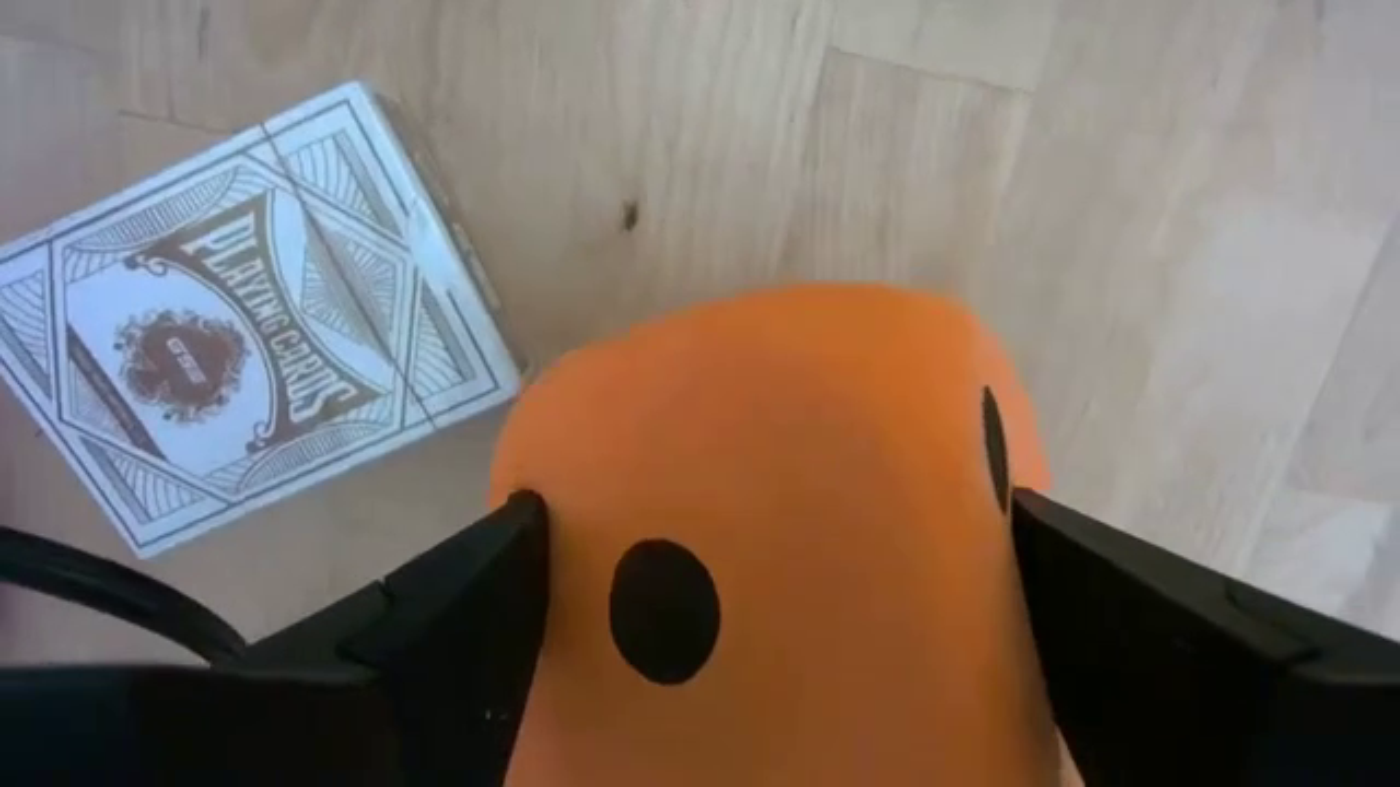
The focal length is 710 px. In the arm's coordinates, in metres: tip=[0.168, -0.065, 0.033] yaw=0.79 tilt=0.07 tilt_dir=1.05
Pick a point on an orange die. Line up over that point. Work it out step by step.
Orange die: at (766, 525)
Where the gripper would land: (772, 518)
Error right in the picture ≈ -0.004 m
Error up in the picture ≈ 0.011 m
Picture right, in the arm's axes = (cos(yaw), sin(yaw)) = (cos(0.79), sin(0.79)) = (0.704, 0.710)
Picture up, in the arm's axes = (-sin(yaw), cos(yaw)) = (-0.710, 0.704)
Move = error right × picture right + error up × picture up = -0.004 × (0.704, 0.710) + 0.011 × (-0.710, 0.704) = (-0.011, 0.005) m
Goal = tip + move = (0.168, -0.065) + (-0.011, 0.005) = (0.157, -0.060) m
Distance to move = √((-0.011)² + 0.005²) = 0.012 m
Lined up to begin with (within 0.02 m)? 0.012 < 0.02, so yes
